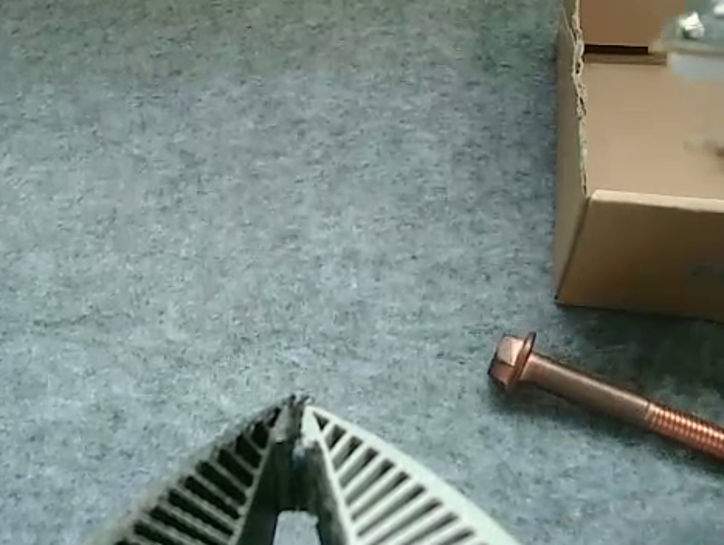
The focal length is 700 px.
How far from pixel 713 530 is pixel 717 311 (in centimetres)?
6.8

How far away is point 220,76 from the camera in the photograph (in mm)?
320

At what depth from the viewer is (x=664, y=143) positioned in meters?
0.275

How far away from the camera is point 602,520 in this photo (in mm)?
192

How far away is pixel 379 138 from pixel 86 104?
13.4 centimetres

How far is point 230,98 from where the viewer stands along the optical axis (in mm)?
311

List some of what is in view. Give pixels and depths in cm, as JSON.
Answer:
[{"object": "bolt", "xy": [617, 399], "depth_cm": 20.5}]

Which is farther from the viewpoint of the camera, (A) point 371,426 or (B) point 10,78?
(B) point 10,78

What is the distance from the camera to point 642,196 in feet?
0.633

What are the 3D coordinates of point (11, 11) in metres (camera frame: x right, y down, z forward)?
(-0.181, -0.134, 0.363)

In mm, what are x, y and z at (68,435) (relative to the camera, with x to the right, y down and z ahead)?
(-92, 51, 216)

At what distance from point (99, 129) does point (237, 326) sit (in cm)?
12.6

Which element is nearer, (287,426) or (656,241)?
(287,426)

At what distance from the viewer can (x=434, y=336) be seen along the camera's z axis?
231mm

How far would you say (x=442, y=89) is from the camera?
1.004ft

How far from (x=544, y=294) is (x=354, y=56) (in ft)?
0.491

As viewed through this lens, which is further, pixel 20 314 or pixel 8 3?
pixel 8 3

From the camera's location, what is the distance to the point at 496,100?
300mm
